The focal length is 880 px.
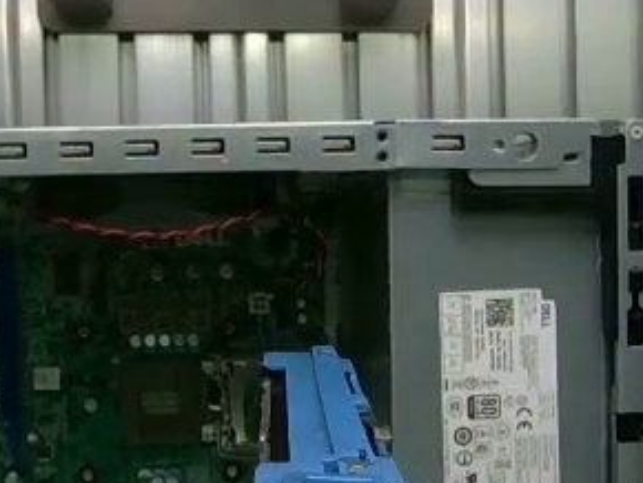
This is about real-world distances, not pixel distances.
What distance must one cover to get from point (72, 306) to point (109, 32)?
14.5 cm

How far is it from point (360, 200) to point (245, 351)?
0.11 m

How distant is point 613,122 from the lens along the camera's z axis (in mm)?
311

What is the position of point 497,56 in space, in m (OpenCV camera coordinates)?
(0.094, -0.100, 0.477)

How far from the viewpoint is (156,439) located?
449mm

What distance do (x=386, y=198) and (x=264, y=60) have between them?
175 millimetres

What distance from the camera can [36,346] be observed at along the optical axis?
44.1cm

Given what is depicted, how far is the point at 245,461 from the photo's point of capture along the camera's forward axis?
454 millimetres

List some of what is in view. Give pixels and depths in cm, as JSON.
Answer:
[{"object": "white sticker", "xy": [497, 391], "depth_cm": 32.2}, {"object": "motherboard", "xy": [118, 371], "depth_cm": 44.6}]

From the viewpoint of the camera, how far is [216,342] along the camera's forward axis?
45.0 centimetres

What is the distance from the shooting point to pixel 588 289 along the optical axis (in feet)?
1.06

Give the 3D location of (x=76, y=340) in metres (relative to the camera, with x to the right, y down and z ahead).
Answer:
(-0.126, 0.050, 0.443)

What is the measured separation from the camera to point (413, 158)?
0.30 meters

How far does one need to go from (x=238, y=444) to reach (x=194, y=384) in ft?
0.13

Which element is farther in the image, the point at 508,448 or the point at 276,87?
the point at 276,87

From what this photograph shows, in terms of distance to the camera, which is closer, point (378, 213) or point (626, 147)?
point (626, 147)

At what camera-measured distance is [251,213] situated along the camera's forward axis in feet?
1.01

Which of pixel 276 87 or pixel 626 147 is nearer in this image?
pixel 626 147
